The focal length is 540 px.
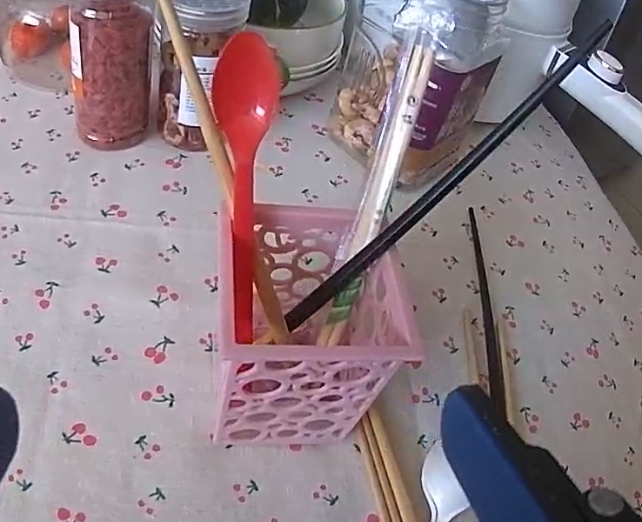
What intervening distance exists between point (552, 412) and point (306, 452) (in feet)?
0.537

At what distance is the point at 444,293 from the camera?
0.353 meters

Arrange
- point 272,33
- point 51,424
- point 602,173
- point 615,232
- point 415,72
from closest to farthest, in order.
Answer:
point 415,72, point 51,424, point 272,33, point 615,232, point 602,173

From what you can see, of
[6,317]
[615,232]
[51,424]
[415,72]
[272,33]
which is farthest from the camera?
[615,232]

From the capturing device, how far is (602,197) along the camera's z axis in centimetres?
48.0

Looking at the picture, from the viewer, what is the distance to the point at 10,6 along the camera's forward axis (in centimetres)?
34.4

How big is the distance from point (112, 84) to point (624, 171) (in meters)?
1.165

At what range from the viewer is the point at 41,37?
36.0 cm

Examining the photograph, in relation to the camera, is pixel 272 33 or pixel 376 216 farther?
pixel 272 33

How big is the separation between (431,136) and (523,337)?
153 millimetres

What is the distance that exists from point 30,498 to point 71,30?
27.8 centimetres

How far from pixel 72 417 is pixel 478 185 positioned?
0.353m

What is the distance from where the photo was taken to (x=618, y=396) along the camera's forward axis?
0.330 m

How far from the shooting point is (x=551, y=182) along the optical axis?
0.471 m

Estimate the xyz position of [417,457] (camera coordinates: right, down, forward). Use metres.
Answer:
(0.055, 0.105, 0.274)

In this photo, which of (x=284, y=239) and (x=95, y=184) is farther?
(x=95, y=184)

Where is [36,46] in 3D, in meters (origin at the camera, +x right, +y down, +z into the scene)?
(-0.226, -0.176, 0.365)

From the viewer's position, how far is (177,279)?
0.308 m

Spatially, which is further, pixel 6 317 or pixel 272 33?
pixel 272 33

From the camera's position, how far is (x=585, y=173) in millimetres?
497

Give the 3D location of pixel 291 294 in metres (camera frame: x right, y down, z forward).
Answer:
(-0.015, 0.017, 0.269)

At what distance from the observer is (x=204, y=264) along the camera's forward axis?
320mm

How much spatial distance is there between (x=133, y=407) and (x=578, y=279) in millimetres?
340
